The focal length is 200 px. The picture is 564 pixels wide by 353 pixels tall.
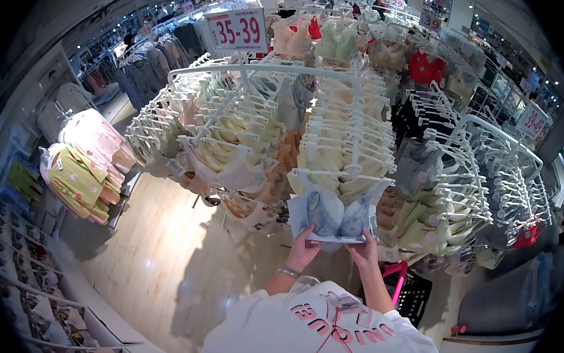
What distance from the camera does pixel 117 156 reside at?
61.07 inches

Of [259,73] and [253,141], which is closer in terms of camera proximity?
[253,141]

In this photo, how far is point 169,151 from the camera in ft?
2.272

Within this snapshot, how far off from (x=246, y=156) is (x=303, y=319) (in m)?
0.430

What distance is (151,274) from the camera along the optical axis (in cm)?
137.5

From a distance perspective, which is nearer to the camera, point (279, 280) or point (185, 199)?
point (279, 280)

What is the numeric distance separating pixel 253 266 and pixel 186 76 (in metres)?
1.370

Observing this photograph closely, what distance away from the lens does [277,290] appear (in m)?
0.453

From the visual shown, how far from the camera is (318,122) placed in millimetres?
562

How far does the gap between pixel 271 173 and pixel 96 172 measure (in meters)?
1.622

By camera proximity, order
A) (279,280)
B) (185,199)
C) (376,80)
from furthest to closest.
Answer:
(185,199), (376,80), (279,280)

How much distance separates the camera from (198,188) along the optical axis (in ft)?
3.366

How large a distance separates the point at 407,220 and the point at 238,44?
0.790m

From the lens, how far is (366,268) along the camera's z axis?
0.457m

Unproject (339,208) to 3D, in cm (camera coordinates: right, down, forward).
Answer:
(15.1, 8.4, 49.6)

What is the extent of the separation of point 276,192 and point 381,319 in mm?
746

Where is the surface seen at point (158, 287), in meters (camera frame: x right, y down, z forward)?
(-1.105, 0.990, 1.294)

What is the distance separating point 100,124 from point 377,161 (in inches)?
84.99

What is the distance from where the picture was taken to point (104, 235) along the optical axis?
156.3cm

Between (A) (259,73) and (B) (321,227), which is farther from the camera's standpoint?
(A) (259,73)

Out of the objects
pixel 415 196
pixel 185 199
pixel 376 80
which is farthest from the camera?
pixel 185 199

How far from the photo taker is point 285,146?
3.250 feet

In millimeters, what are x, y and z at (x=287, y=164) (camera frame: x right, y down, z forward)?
(29, -65, 1049)
